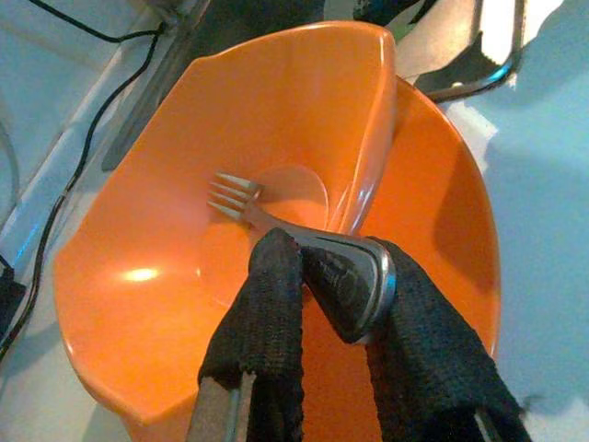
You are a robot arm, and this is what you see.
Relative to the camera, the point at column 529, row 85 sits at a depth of 18.1 centimetres.
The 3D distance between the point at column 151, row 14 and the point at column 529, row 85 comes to 54.6 centimetres.
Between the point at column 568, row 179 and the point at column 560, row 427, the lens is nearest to the point at column 560, row 427.
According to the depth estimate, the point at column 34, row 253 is 42.8 centimetres from the camera.
